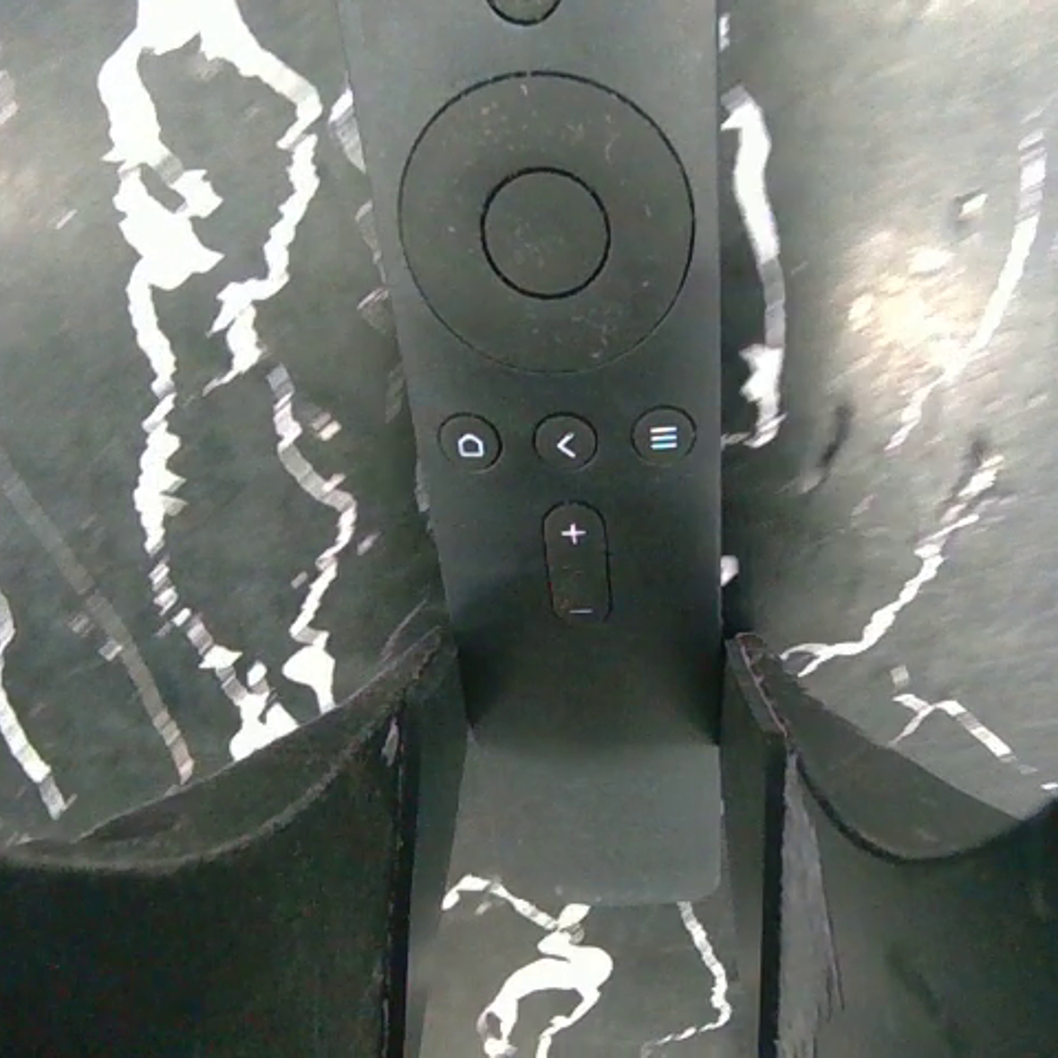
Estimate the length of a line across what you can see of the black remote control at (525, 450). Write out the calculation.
Actual span ≈ 3.7 cm
Edge pixels: (420, 451), (720, 449)
Apparent span = √((720 - 420)² + (451 - 449)²) = 300 px
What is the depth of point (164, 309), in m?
0.12
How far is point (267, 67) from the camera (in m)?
0.11
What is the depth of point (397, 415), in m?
0.13
